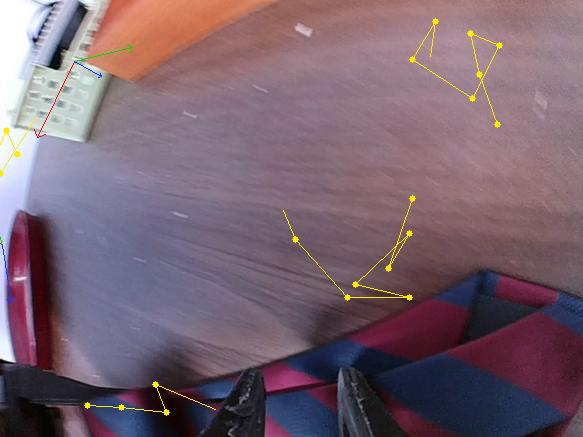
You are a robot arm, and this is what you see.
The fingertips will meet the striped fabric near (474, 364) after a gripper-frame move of 5.1 cm to the right, 1.7 cm up and 1.2 cm back.
